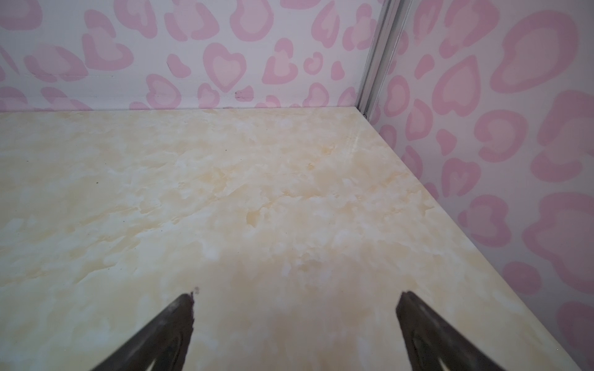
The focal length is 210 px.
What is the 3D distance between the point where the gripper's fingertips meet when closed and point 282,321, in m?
0.088

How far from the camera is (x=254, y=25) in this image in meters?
0.347

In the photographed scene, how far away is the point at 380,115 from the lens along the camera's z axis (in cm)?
45.5

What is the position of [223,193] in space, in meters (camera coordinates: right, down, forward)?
(-0.086, 0.008, 0.248)

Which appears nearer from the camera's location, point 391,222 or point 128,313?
point 128,313

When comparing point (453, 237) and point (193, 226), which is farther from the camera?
point (453, 237)

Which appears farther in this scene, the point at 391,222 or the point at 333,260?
the point at 391,222

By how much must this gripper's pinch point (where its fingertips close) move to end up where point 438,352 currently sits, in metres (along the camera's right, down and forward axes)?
(0.049, 0.001, -0.026)

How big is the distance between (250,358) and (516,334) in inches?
8.76

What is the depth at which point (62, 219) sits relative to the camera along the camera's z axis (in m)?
0.206

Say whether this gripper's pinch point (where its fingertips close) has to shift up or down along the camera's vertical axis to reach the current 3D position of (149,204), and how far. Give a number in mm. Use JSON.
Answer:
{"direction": "up", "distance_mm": 32}

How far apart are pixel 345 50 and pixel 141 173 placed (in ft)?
1.312

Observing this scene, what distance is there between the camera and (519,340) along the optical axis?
0.568 ft

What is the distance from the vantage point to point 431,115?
0.339 metres

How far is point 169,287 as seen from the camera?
6.86 inches

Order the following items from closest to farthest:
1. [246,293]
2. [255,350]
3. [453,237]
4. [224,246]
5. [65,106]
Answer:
[255,350] → [246,293] → [224,246] → [453,237] → [65,106]

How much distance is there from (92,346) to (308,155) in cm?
28.0

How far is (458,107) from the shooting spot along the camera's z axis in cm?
29.7

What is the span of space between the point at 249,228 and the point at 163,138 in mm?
203

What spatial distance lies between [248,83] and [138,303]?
0.368m

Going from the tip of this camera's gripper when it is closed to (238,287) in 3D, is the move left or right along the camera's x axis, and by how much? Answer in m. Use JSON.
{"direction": "left", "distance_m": 0.048}

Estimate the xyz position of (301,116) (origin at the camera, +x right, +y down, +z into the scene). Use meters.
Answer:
(0.011, -0.124, 0.393)

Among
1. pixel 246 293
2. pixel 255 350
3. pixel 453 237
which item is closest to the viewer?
pixel 255 350

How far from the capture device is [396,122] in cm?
41.3

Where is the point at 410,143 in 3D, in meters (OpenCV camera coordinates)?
(0.213, -0.075, 0.385)

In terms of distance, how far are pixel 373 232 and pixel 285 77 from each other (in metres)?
0.328

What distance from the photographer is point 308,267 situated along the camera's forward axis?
0.649 ft
